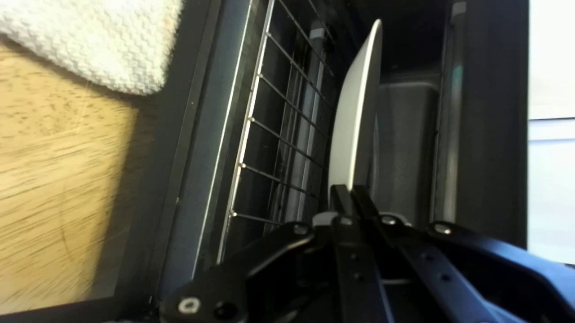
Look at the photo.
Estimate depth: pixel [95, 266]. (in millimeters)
182 mm
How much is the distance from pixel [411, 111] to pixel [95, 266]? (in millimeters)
332 mm
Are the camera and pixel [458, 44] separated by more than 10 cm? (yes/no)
Yes
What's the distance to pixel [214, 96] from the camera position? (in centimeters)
20.6 cm
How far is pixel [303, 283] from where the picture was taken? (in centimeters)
12.3 cm
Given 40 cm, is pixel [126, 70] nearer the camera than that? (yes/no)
Yes
